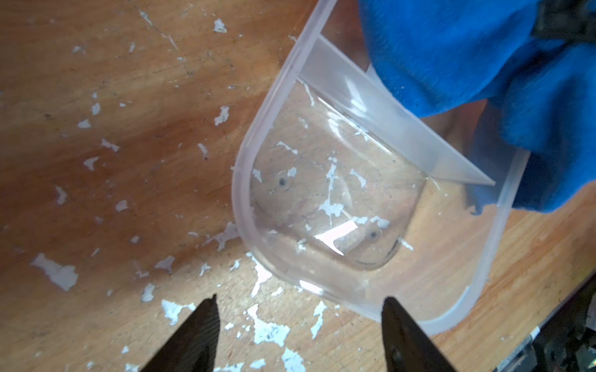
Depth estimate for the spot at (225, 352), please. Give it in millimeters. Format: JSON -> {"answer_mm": 145}
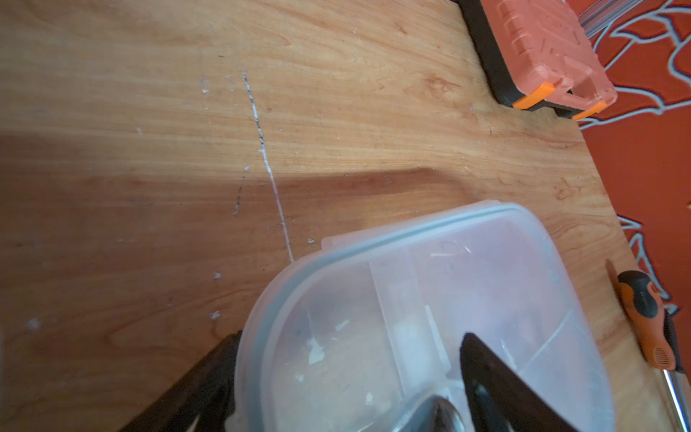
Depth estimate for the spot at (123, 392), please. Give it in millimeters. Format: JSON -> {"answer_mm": 102}
